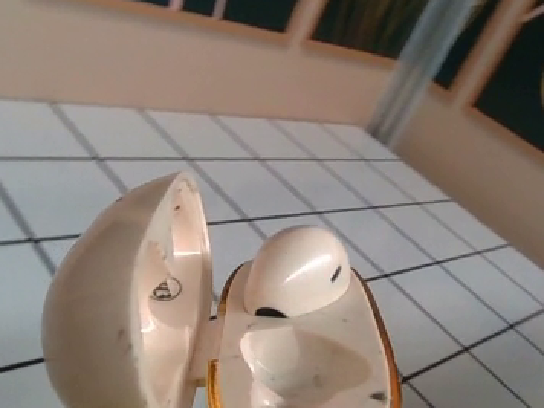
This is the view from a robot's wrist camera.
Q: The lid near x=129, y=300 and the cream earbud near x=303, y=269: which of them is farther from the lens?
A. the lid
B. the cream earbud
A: B. the cream earbud
